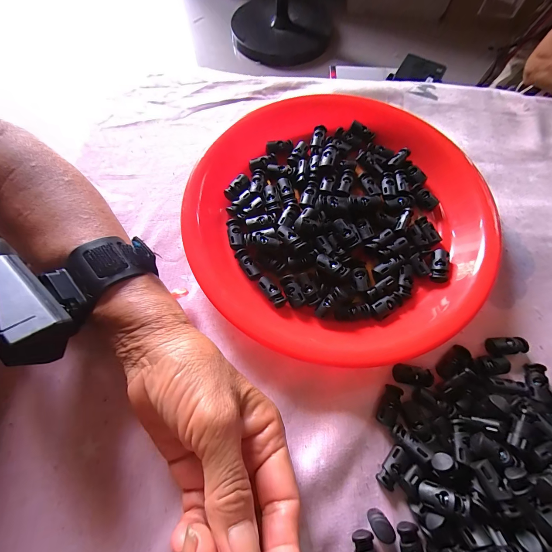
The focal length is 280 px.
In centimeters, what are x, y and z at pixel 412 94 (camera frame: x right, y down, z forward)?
(15.1, -20.1, 31.3)

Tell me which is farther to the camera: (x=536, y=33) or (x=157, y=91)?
(x=536, y=33)

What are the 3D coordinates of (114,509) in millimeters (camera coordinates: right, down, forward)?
(-106, 152, 184)

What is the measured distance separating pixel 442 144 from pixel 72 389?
37.5cm

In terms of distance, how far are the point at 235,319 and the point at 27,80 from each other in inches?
8.43

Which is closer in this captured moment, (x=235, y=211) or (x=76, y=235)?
(x=76, y=235)

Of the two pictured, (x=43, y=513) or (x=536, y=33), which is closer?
(x=43, y=513)

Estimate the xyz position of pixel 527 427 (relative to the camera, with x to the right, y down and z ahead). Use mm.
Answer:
(158, 95, 177)

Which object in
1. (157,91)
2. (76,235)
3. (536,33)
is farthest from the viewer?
(536,33)

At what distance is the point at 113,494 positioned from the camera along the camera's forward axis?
18.7 centimetres

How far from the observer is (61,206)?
0.20 metres

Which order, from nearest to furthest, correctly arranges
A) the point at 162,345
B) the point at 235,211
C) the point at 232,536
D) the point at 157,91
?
the point at 232,536 < the point at 162,345 < the point at 235,211 < the point at 157,91

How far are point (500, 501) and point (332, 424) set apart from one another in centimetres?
9.9

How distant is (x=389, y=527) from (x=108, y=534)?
173mm

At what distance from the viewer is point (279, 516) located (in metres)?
0.14

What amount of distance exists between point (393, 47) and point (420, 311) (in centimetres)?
169.8

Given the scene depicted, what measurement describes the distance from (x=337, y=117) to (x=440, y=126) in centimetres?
11.3

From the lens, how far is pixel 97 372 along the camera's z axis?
0.21 m

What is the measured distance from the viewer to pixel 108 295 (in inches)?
7.19

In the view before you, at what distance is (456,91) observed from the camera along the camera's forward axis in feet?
1.04

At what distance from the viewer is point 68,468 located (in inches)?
7.57

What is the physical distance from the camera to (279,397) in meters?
0.21

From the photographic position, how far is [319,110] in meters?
0.29
